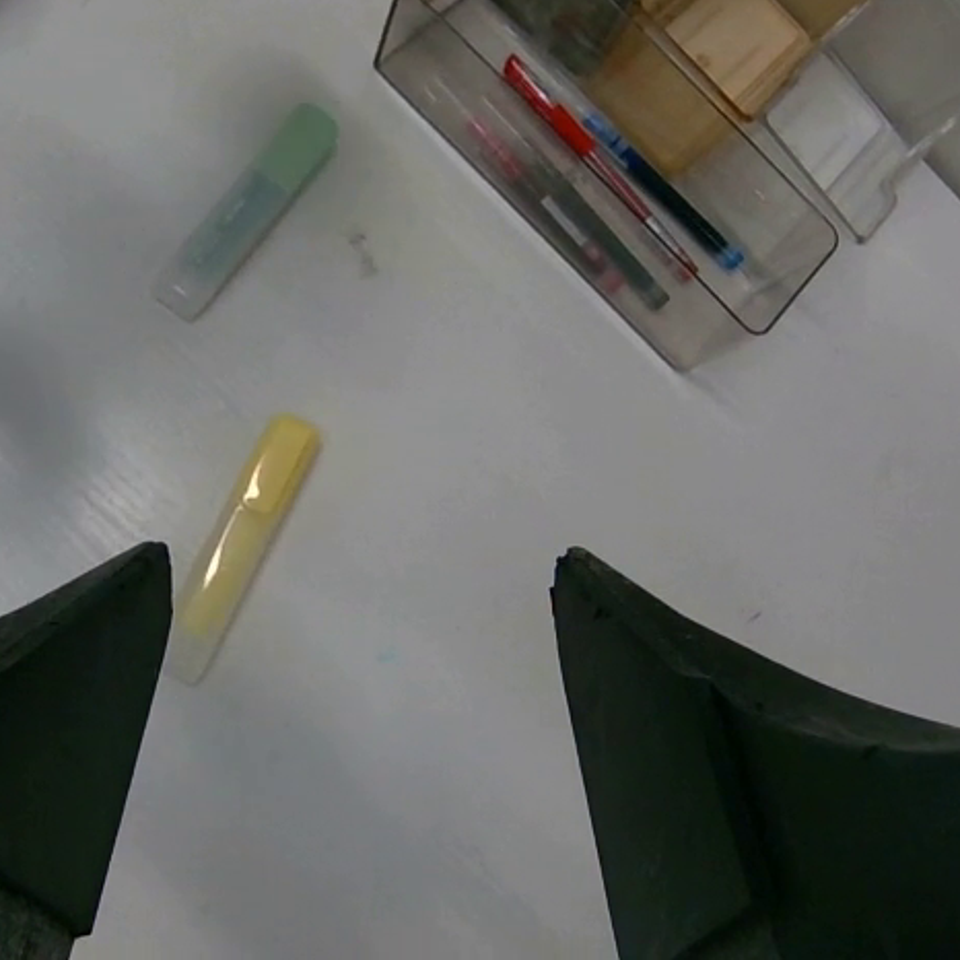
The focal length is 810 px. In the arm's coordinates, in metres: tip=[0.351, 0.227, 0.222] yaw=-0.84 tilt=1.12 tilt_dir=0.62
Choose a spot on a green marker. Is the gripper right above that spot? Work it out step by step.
Green marker: at (256, 202)
Spot straight below the gripper: (270, 614)
Gap right in the image ~ -0.016 m
Gap up in the image ~ 0.180 m
Image right, in the arm's axes = (cos(yaw), sin(yaw)) = (cos(-0.84), sin(-0.84)) = (0.667, -0.745)
Image up, in the arm's axes = (-sin(yaw), cos(yaw)) = (0.745, 0.667)
Move = gap right * image right + gap up * image up = -0.016 * (0.667, -0.745) + 0.180 * (0.745, 0.667) = (0.123, 0.132) m
Goal = tip + move = (0.351, 0.227) + (0.123, 0.132) = (0.474, 0.359) m
Length of the move = sqrt(0.123**2 + 0.132**2) = 0.180 m
Lined up (within 0.02 m)? 0.180 >= 0.02, so no
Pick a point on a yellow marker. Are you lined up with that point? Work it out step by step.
Yellow marker: at (275, 474)
Spot straight below the gripper: (270, 614)
Gap right in the image ~ -0.002 m
Gap up in the image ~ 0.057 m
Image right, in the arm's axes = (cos(yaw), sin(yaw)) = (cos(-0.84), sin(-0.84)) = (0.667, -0.745)
Image up, in the arm's axes = (-sin(yaw), cos(yaw)) = (0.745, 0.667)
Move = gap right * image right + gap up * image up = -0.002 * (0.667, -0.745) + 0.057 * (0.745, 0.667) = (0.041, 0.040) m
Goal = tip + move = (0.351, 0.227) + (0.041, 0.040) = (0.392, 0.267) m
Length of the move = sqrt(0.041**2 + 0.040**2) = 0.057 m
Lined up (within 0.02 m)? 0.057 >= 0.02, so no
